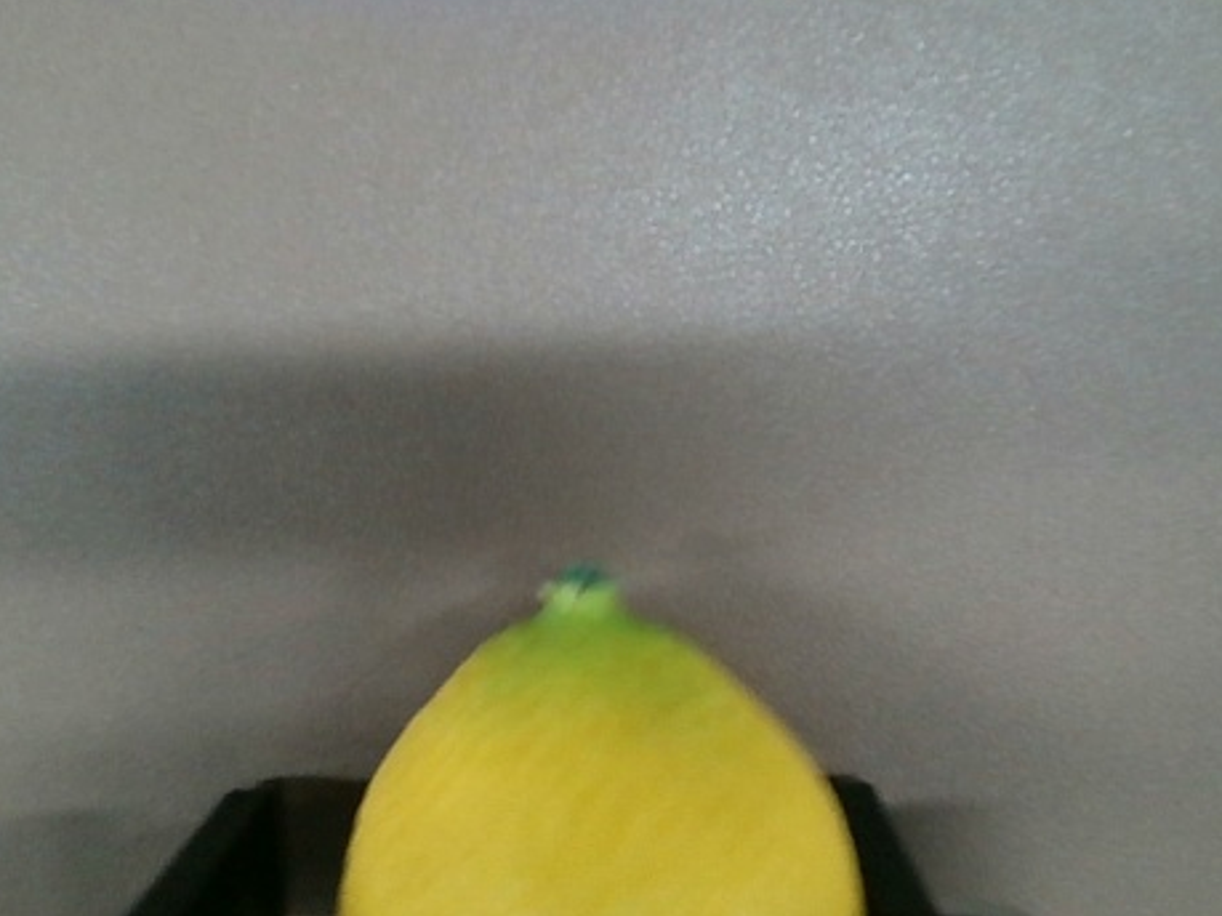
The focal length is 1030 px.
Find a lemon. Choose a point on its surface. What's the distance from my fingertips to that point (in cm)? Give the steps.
Where the fingertips would meet: pixel (553, 810), depth: about 16.4 cm
Lemon: pixel (600, 877), depth: about 10.5 cm
Forward = object depth - fingertip depth = 10.5 - 16.4 = -5.9 cm
Right of the fingertips: about 0.9 cm
Down from the fingertips: about -1.5 cm
Straight-line distance = sqrt(forward^2 + right^2 + down^2) = sqrt((-5.9)^2 + 0.9^2 + (-1.5)^2) = 6.2 cm
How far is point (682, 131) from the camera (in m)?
0.13
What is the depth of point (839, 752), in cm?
14.2
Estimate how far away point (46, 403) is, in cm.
13.8
